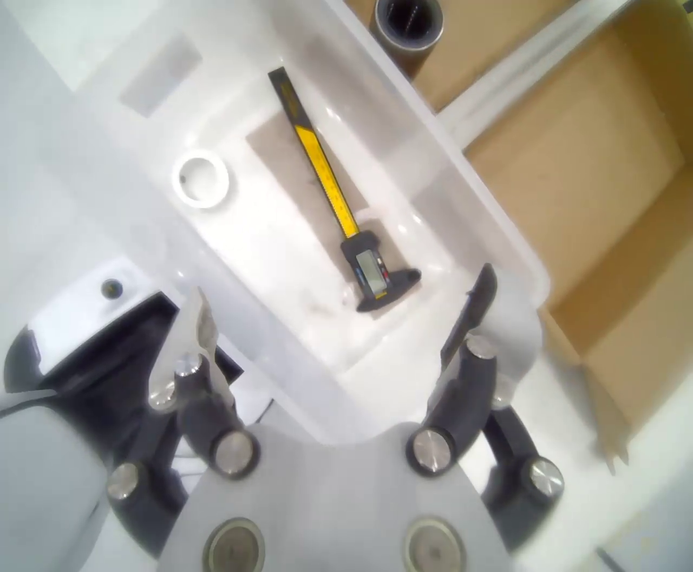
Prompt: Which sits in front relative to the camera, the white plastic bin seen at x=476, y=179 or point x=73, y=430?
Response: the white plastic bin seen at x=476, y=179

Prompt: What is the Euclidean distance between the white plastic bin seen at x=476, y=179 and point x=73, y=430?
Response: 0.531 meters

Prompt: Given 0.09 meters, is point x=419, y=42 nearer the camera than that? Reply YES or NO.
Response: NO

